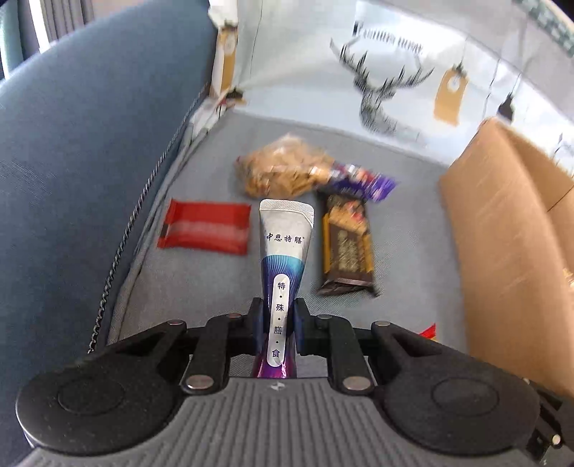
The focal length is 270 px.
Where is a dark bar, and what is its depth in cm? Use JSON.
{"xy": [346, 247], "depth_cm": 23.4}
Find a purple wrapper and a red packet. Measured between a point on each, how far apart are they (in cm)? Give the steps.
Purple wrapper: pixel (362, 180), depth ≈ 25.6 cm
Red packet: pixel (206, 227), depth ≈ 23.4 cm
Offset in the image plane ≈ 15.7 cm
Depth offset = 25.6 - 23.4 = 2.2 cm
Total distance = √(offset in the image plane² + depth offset²) = √(15.7² + 2.2²) = 15.9 cm
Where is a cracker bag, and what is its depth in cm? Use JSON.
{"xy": [283, 168], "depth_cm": 24.0}
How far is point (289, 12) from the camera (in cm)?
32.0
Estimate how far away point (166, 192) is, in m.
0.260
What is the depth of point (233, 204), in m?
0.257
